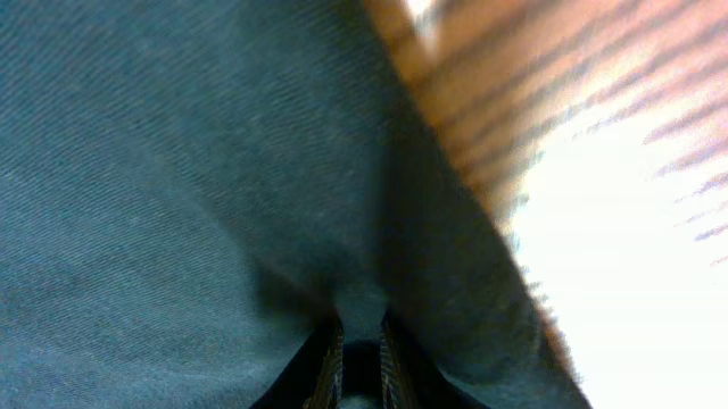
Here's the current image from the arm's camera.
Need depth of the spot at pixel <273, 207> from the camera. Report lengths in mm. Spell it out.
seventy-seven millimetres

The spot at pixel <154, 90> and the spot at pixel <720, 191>: distance? Report lengths in mm. Spell it out.
one hundred seven millimetres

Camera-to-spot at pixel <390, 362> range? Report lengths in mm. Spell it out.
seventy-three millimetres

Report the depth value at the spot at pixel <233, 90>. Report lengths in mm. Spell it out.
sixty-five millimetres

